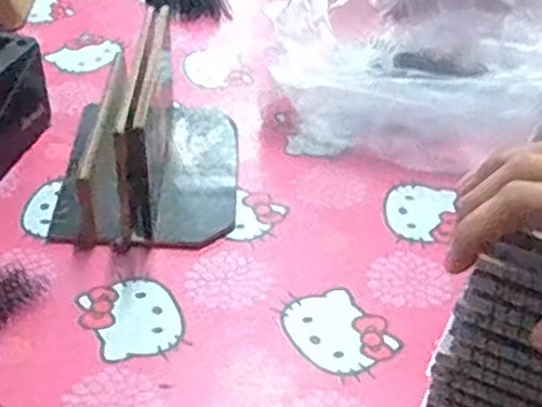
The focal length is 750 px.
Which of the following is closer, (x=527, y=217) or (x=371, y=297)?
(x=527, y=217)

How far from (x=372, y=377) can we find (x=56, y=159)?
370 millimetres

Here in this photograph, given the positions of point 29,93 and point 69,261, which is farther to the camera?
point 29,93

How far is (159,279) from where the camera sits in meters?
0.598

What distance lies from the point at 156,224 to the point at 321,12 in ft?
0.942

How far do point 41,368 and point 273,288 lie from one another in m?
0.189

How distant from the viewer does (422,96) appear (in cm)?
68.7

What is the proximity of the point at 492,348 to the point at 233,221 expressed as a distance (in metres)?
0.350

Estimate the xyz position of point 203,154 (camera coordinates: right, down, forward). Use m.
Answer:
(-0.065, -0.047, 0.720)

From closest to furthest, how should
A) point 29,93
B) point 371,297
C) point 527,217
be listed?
point 527,217 → point 371,297 → point 29,93

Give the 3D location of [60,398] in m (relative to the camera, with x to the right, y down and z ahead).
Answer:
(-0.147, 0.136, 0.509)

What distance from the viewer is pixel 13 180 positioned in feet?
2.290

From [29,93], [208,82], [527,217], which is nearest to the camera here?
[527,217]

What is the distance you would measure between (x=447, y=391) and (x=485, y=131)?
15.17 inches

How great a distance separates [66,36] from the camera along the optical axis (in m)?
0.891

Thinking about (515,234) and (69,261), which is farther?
(69,261)

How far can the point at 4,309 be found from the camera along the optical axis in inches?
22.32

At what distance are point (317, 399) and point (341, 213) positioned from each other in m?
0.207

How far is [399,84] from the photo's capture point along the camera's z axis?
2.245 feet

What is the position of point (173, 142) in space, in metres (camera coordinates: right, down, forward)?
(-0.096, -0.060, 0.732)

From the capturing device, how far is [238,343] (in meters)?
0.555

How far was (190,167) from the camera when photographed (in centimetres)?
70.5

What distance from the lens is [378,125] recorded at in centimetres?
73.4
